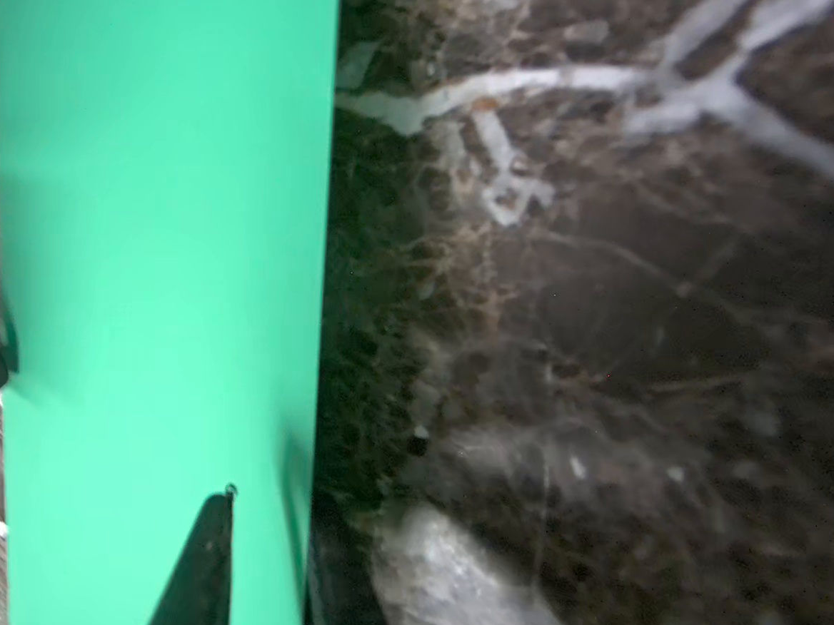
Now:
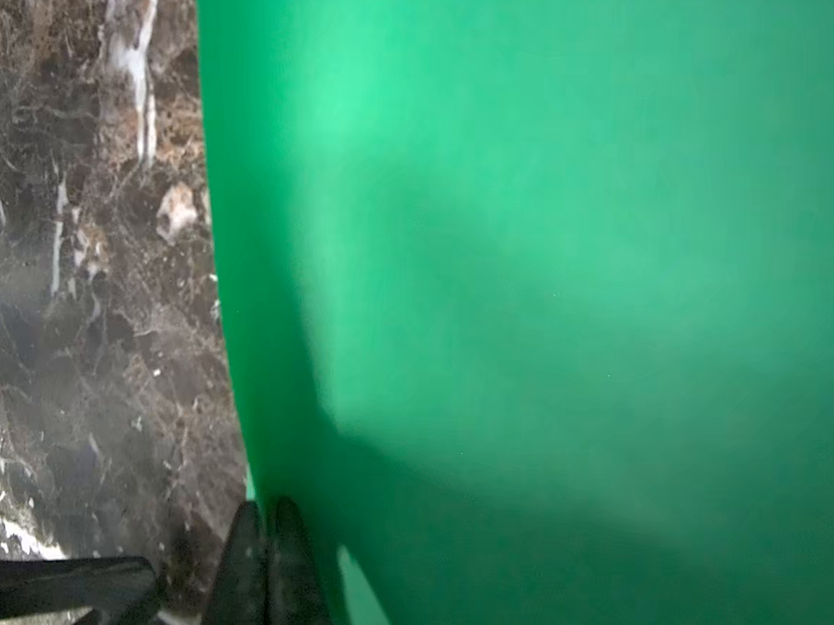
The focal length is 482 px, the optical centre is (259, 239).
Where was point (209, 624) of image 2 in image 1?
on the gripper
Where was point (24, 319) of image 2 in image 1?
out of view
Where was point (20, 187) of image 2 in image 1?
out of view
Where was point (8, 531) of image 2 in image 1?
out of view
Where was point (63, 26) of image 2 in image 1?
out of view
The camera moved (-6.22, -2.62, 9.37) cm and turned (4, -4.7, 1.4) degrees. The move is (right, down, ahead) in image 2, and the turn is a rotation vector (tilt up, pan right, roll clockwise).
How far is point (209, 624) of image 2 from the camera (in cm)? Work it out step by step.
Same point in image 1: it moves with the camera, so can't triangulate
Estimated depth ≈ 6.3 cm
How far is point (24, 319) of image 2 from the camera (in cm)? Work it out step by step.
Same point in image 1: out of view, so can't triangulate
Estimated depth ≈ 19.1 cm
